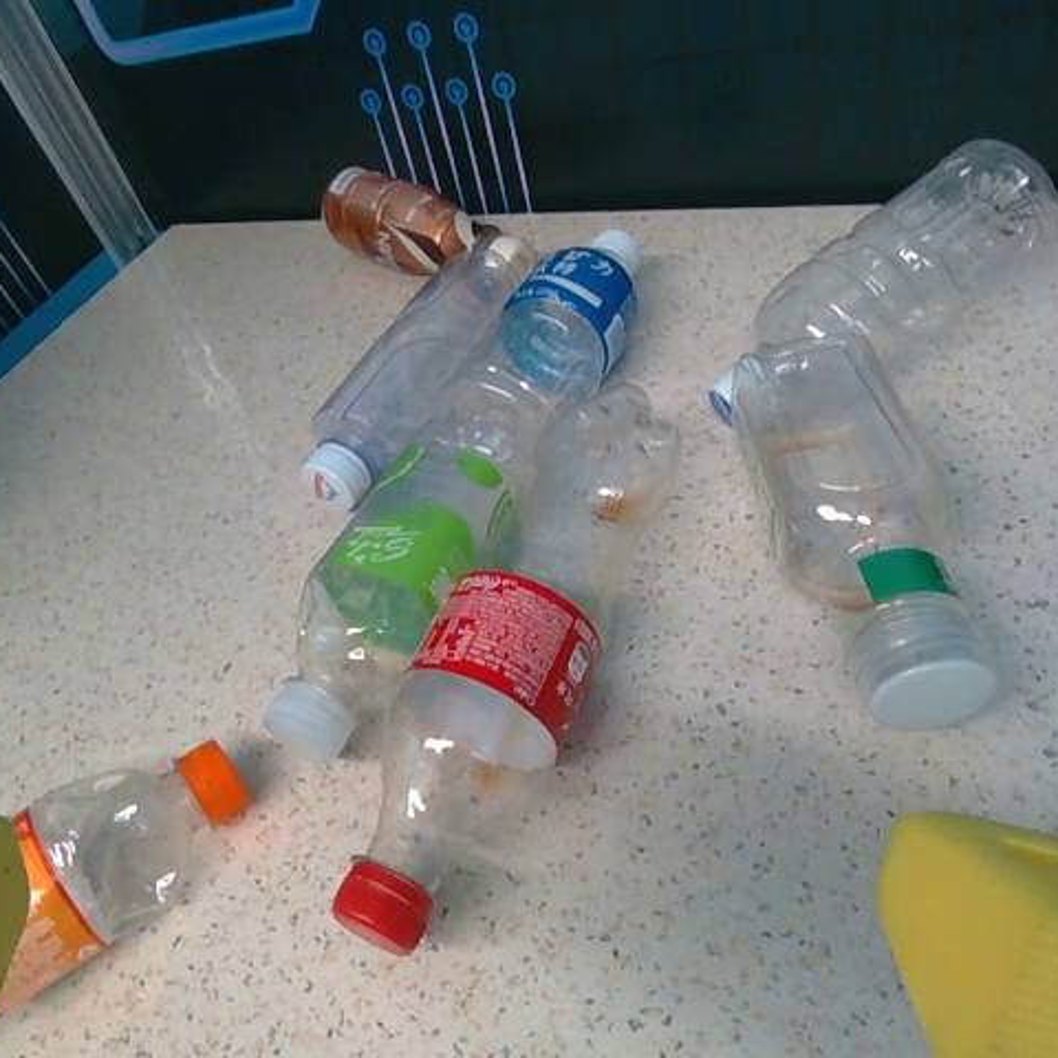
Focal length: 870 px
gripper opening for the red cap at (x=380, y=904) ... 2.9 cm
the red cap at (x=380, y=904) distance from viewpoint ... 26.3 cm
